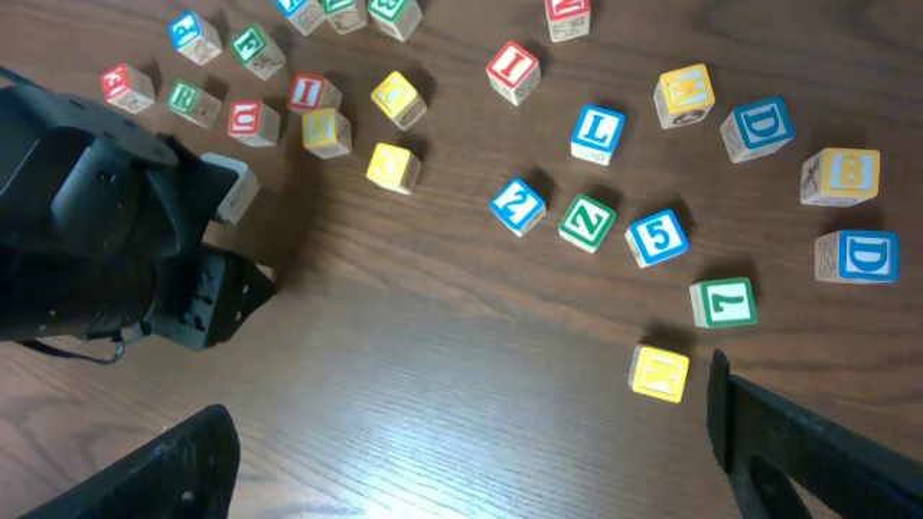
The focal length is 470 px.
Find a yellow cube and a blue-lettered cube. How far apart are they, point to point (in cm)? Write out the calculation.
Yellow cube: pixel (658, 372), depth ≈ 30.4 cm
Blue-lettered cube: pixel (757, 130), depth ≈ 30.6 cm
Difference in the image plane ≈ 17.2 cm
Depth difference = 30.6 - 30.4 = 0.2 cm
Straight-line distance = √(difference in the image plane² + depth difference²) = √(17.2² + 0.2²) = 17.2 cm
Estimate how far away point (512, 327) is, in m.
0.360
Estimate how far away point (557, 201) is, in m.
0.362
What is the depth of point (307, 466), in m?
0.387
